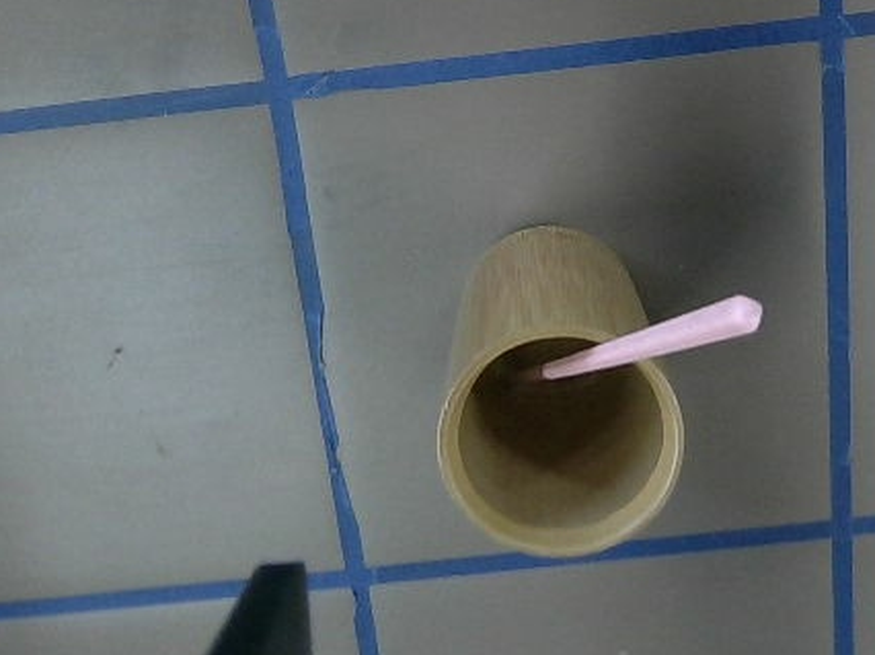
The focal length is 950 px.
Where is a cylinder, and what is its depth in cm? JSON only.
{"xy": [561, 467], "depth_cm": 37.1}
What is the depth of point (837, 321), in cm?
43.9
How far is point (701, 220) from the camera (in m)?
0.426
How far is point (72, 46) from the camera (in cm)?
40.4
